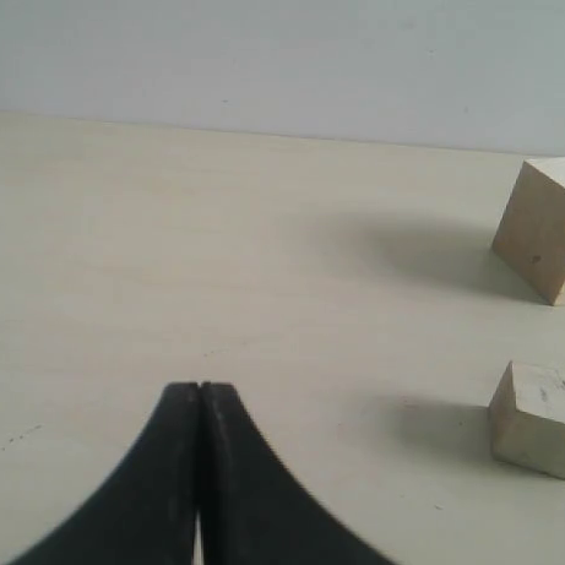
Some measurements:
Question: Which way should the end effector shift to line up with the large pale wood cube located at (x=542, y=238), left or right?
Answer: right

Question: Depth reading at the large pale wood cube located at (x=542, y=238)? In centimetres, please.
Answer: 44.1 cm

